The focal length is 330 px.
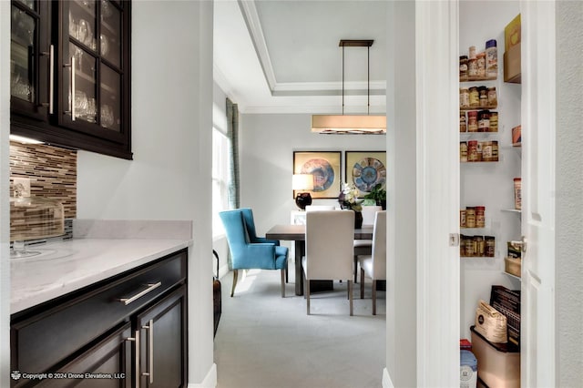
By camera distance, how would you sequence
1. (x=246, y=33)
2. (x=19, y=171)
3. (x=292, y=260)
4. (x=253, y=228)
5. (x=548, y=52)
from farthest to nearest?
(x=292, y=260) → (x=253, y=228) → (x=246, y=33) → (x=19, y=171) → (x=548, y=52)

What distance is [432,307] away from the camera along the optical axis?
1.51 metres

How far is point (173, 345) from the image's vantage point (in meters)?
1.58

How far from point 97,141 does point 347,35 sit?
3.04 m

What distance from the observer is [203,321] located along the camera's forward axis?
183cm

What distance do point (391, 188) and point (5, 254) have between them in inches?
64.5

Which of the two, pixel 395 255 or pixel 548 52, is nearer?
pixel 548 52

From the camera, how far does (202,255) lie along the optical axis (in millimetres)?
1835

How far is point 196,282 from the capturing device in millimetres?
1799

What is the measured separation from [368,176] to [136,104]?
461cm

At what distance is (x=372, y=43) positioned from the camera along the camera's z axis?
3.86 metres

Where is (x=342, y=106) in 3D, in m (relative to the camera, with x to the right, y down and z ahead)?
(0.91, -1.57, 5.86)

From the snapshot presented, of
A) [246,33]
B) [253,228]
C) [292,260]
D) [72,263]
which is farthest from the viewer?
[292,260]

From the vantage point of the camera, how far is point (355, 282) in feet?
14.0

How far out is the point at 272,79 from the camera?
16.4ft

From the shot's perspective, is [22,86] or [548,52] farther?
[22,86]

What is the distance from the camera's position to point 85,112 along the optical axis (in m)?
1.50

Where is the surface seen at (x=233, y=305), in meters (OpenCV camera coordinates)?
(-0.60, 1.16, 3.41)

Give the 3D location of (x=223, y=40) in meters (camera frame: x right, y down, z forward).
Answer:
(-0.69, -1.57, 3.34)

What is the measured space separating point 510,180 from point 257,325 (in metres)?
2.23

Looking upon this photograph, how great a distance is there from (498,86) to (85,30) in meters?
2.12

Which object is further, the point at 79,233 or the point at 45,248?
the point at 79,233

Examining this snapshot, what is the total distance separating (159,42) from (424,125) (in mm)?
1464
